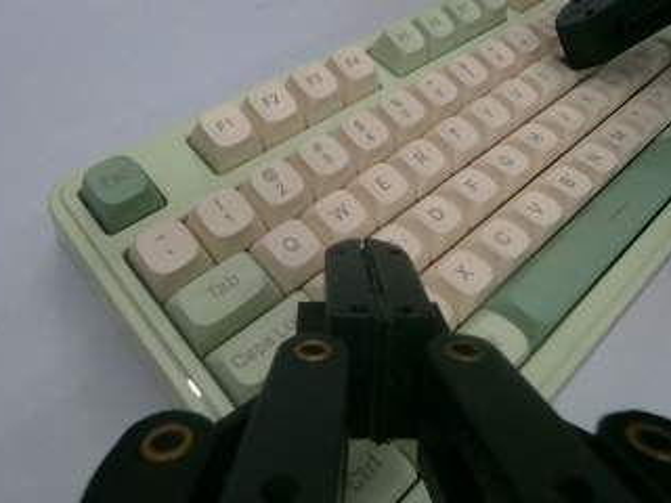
Question: Check if the spot at column 76, row 348 is closer to camera than the spot at column 365, row 382. Return a boolean.
Answer: false

Question: Can you tell me which is farther away, the spot at column 531, row 49 or the spot at column 370, row 483?
Answer: the spot at column 531, row 49

Question: What's the distance to the spot at column 349, row 214 from the camera position?
Answer: 139 mm

Question: Work out whether the spot at column 456, row 460 or the spot at column 336, row 193 is the more distant one.
Answer: the spot at column 336, row 193

Question: Between the spot at column 370, row 483 and the spot at column 456, row 460, how far is it?
Answer: 43 mm

Question: Measure how far the spot at column 76, row 348 and the spot at column 365, row 382 are from each other.
Answer: 106 mm

